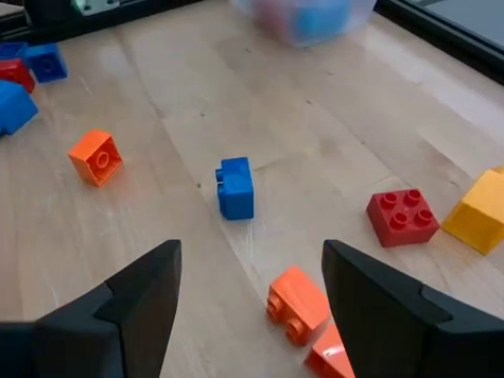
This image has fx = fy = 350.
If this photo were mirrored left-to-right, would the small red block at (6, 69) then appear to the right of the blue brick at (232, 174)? yes
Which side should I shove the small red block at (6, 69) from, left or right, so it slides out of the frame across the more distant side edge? left
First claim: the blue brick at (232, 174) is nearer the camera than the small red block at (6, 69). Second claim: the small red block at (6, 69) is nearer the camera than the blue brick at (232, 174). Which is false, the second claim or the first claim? the second claim
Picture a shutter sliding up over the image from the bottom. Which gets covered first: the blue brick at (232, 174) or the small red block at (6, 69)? the blue brick
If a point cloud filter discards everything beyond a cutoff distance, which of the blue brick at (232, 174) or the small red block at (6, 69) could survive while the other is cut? the blue brick
